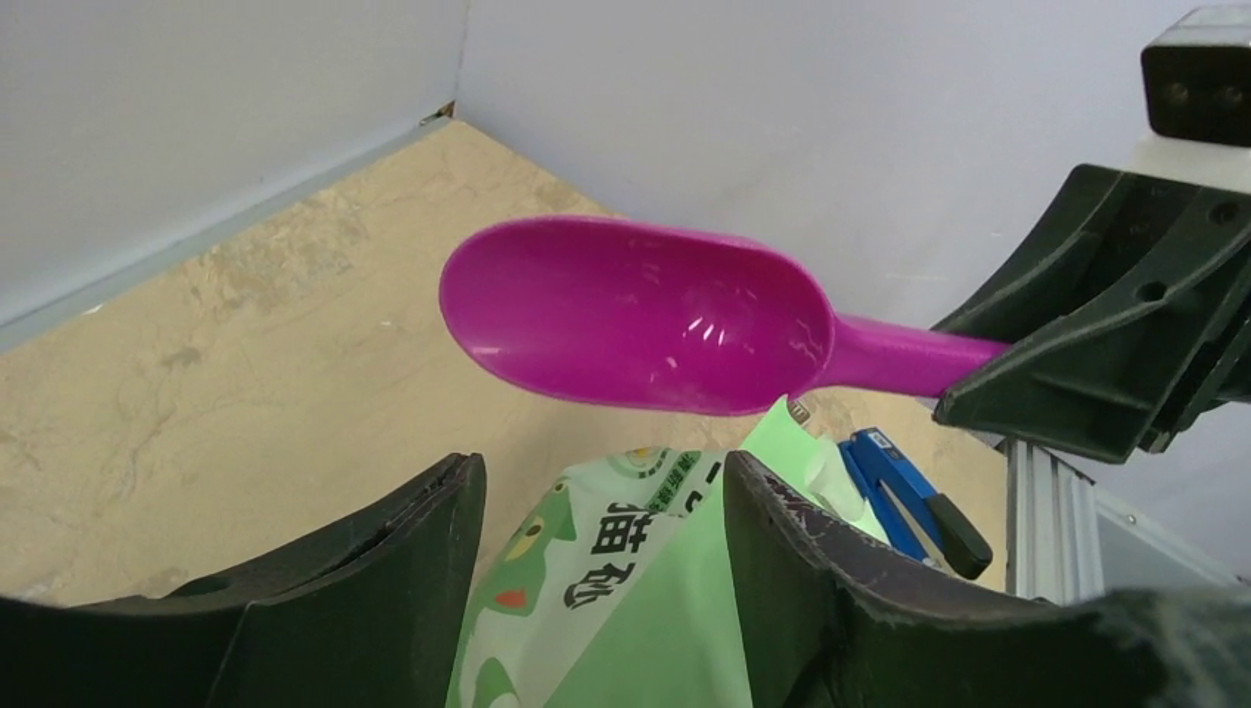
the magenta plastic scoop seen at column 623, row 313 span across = 5.7 centimeters
